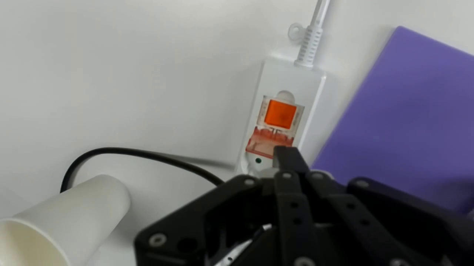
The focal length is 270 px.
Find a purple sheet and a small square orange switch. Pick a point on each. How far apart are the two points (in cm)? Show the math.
Purple sheet: at (400, 142), depth ≈ 23.6 cm
Small square orange switch: at (280, 111), depth ≈ 21.6 cm
Difference in the image plane ≈ 11.0 cm
Depth difference = 23.6 - 21.6 = 2.0 cm
Total distance = sqrt(difference in the image plane^2 + depth difference^2) = sqrt(11.0^2 + 2.0^2) = 11.2 cm
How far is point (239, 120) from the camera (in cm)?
26.5
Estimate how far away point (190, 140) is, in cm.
28.6
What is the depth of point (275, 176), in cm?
12.9
